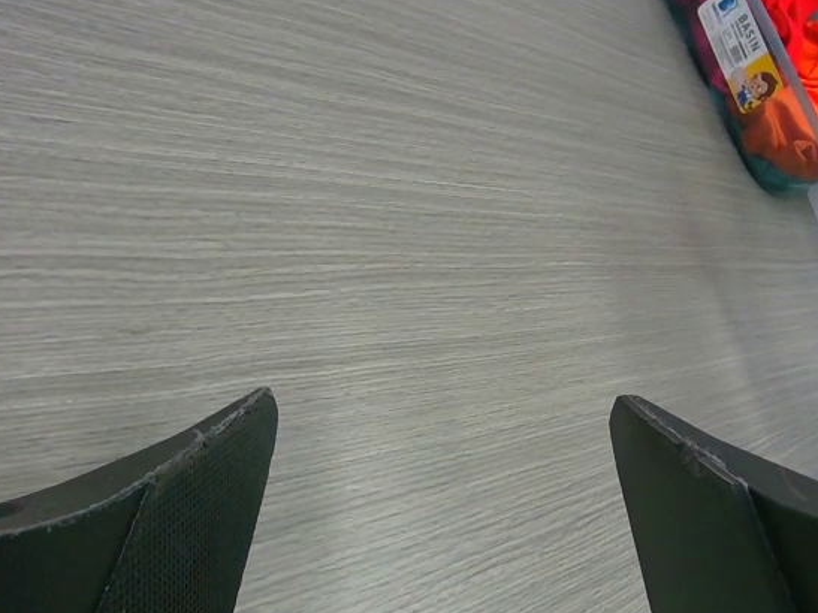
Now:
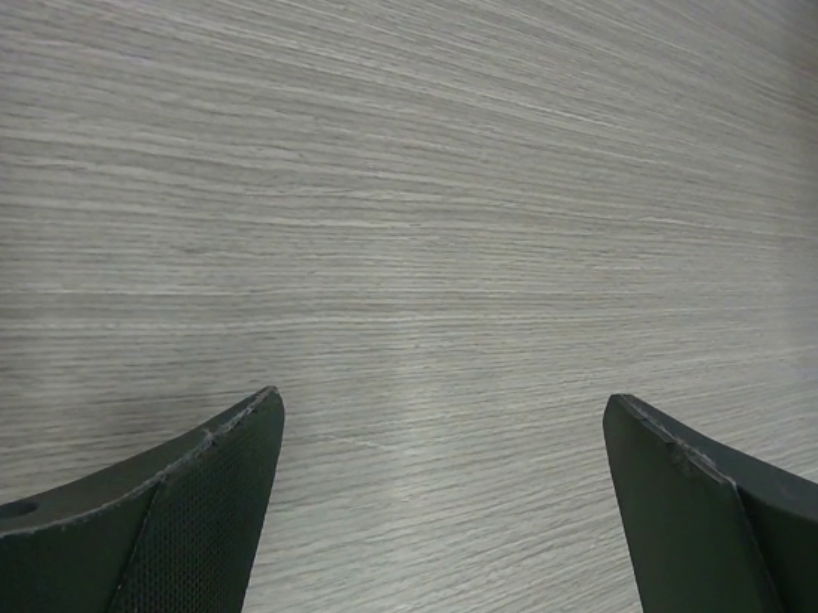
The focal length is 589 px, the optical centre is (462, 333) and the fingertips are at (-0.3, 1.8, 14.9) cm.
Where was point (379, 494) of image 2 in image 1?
[326, 528]
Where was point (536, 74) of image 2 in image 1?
[430, 155]
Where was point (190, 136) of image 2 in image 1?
[129, 239]
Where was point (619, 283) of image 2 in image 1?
[531, 321]
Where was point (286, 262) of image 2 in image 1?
[222, 333]
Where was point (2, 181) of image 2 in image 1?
out of view
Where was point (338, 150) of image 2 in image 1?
[260, 236]
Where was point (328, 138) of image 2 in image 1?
[250, 227]
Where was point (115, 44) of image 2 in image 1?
[60, 172]
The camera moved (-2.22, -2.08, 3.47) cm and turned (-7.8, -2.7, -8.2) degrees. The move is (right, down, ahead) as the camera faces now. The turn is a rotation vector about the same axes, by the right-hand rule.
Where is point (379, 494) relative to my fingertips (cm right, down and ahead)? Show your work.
Same point in image 1: (326, 528)
Lens distortion: small
Without the rotation = (326, 528) rotated by (7.8, 2.7, 8.2) degrees = (339, 423)
Shift in y = 423 - 494 = -71 px
Pixels from centre = 423 - 333 = 90 px
Depth = (focal length * move down - pixels from centre * move ahead) / shift = (589 * (-2.08) - 90 * 3.47) / (-71) = (-1225.12 - 312.3) / (-71) = -1537.42 / (-71) = 21.7 cm
Right of the camera = (x - centre x) * depth / focal length = (379 - 462) * 21.7 / 589 = -3.1 cm
Down from the camera = (y - centre y) * depth / focal length = (494 - 333) * 21.7 / 589 = 5.9 cm
Offset = (right, down, depth) - fingertips = (-3.1, 5.9, 21.7) - (-0.3, 1.8, 14.9) = (-2.8, 4.1, 6.8) cm
Between the fingers? no
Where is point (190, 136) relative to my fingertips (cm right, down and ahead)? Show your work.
Same point in image 1: (129, 239)
Lens distortion: small
Without the rotation = (129, 239) rotated by (7.8, 2.7, 8.2) degrees = (176, 112)
Shift in y = 112 - 136 = -24 px
Pixels from centre = 112 - 333 = -221 px
Depth = (focal length * move down - pixels from centre * move ahead) / shift = (589 * (-2.08) - (-221) * 3.47) / (-24) = (-1225.12 - (-766.87)) / (-24) = -458.25 / (-24) = 19.1 cm
Right of the camera = (x - centre x) * depth / focal length = (190 - 462) * 19.1 / 589 = -8.8 cm
Down from the camera = (y - centre y) * depth / focal length = (136 - 333) * 19.1 / 589 = -6.4 cm
Offset = (right, down, depth) - fingertips = (-8.8, -6.4, 19.1) - (-0.3, 1.8, 14.9) = (-8.5, -8.2, 4.2) cm
Between the fingers? no
